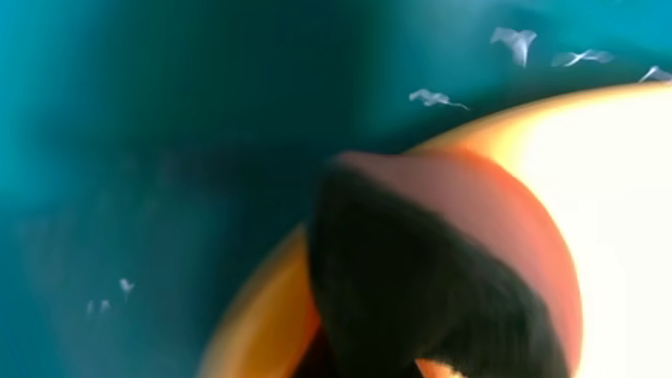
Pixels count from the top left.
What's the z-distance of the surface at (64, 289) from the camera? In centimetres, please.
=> Approximately 12 cm
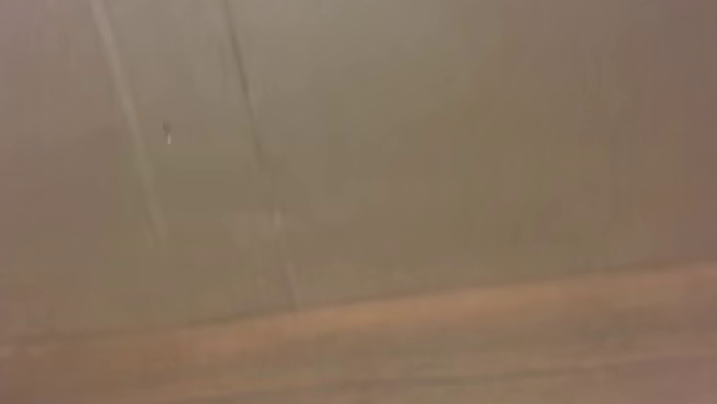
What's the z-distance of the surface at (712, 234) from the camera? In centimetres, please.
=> Approximately 59 cm
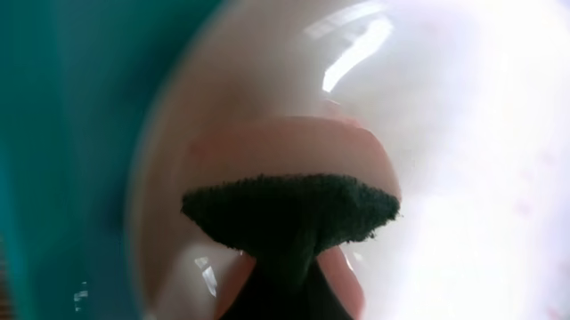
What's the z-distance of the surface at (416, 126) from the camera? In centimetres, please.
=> Approximately 9 cm
